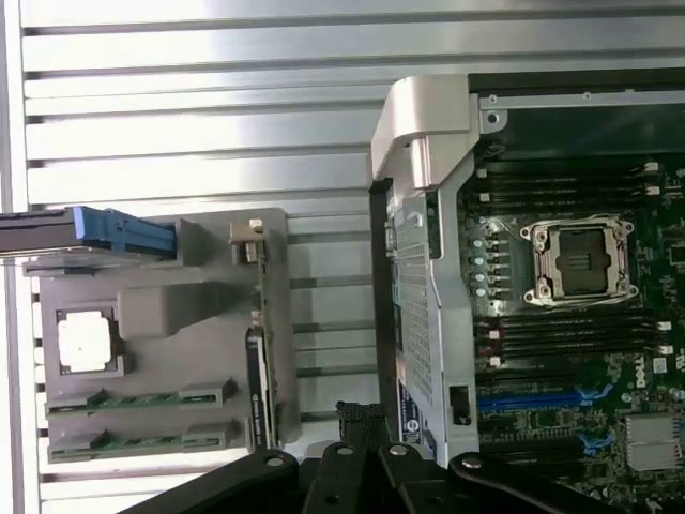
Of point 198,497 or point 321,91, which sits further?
point 321,91

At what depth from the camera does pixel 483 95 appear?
0.22 metres

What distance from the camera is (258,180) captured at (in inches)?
14.98

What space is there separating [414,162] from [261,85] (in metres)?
0.22

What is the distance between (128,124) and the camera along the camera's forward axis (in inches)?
14.91

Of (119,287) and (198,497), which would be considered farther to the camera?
(119,287)

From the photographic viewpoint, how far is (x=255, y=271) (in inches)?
14.49

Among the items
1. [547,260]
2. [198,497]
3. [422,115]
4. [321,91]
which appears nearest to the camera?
[198,497]

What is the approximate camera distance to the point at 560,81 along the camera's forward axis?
0.22 meters

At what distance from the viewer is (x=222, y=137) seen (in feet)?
1.25

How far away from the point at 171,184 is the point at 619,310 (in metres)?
0.41

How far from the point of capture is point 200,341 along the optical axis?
0.36 meters

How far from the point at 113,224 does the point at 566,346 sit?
0.36m

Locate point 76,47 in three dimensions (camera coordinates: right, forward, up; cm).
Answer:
(-24.1, 37.8, 19.5)

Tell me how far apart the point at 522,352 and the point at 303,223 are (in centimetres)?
22.3

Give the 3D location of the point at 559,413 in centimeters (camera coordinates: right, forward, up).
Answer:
(19.0, 36.5, -13.3)

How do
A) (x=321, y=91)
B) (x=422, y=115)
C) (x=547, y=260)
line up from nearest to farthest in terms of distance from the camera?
(x=422, y=115), (x=547, y=260), (x=321, y=91)

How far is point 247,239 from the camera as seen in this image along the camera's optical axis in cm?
25.4

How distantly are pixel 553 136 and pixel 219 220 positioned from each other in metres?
0.27

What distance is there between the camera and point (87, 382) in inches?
14.21

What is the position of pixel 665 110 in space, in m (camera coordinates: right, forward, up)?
(0.183, 0.236, 0.086)

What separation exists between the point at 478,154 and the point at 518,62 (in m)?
0.12

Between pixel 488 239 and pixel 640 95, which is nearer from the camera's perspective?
pixel 640 95
